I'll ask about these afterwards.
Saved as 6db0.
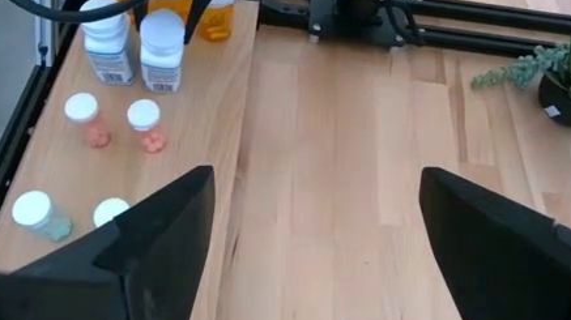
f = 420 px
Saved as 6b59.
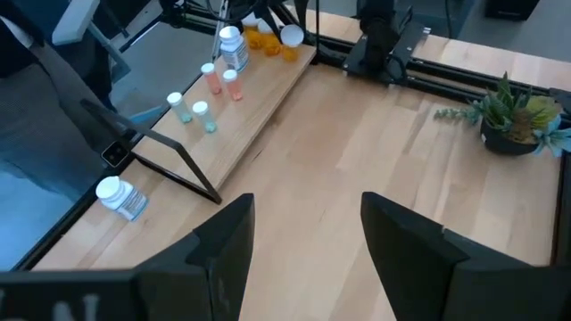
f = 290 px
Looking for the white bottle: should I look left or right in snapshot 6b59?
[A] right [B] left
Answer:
B
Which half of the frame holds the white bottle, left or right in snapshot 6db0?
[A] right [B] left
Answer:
B
